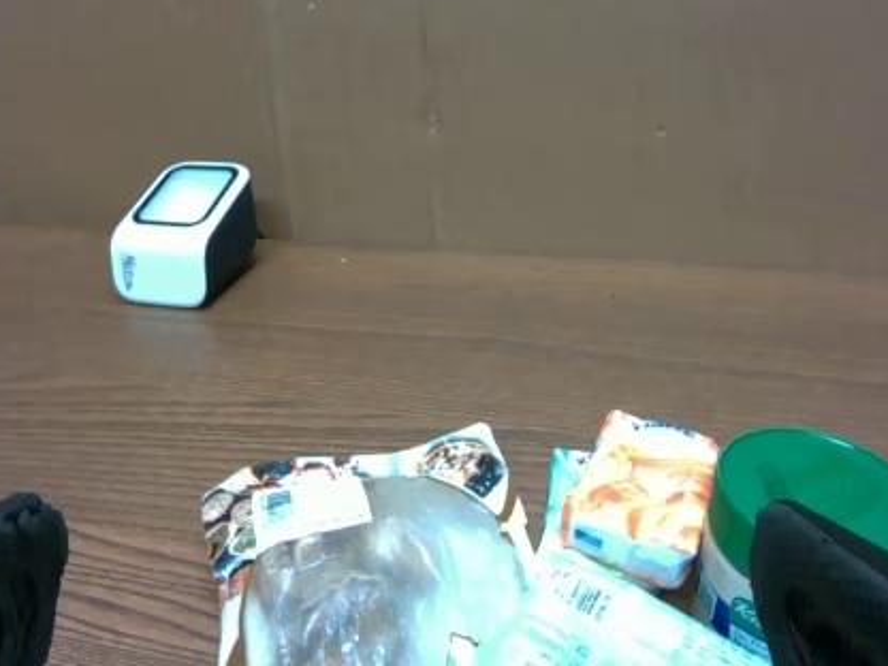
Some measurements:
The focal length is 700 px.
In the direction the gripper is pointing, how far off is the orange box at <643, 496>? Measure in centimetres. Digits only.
15.1
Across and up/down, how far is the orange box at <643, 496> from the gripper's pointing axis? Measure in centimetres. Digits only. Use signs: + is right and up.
[9.1, -12.9]
